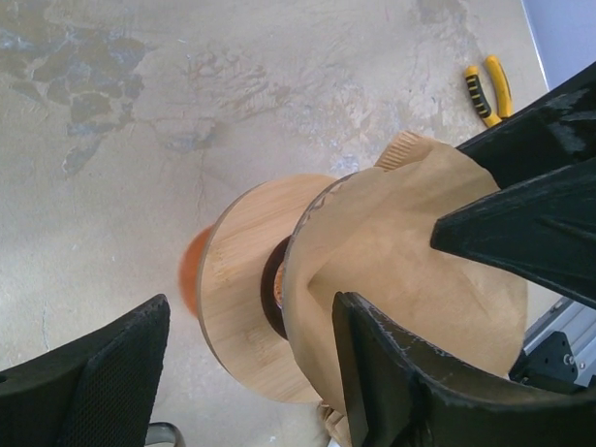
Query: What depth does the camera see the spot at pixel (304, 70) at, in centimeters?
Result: 38.9 centimeters
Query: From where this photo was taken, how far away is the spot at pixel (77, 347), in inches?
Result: 3.6 inches
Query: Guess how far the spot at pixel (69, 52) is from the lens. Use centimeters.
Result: 29.5 centimeters
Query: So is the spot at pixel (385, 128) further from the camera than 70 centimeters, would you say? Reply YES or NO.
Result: NO
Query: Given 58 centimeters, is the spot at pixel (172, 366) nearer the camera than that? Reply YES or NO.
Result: YES
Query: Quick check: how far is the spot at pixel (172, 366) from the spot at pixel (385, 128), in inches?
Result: 11.9 inches
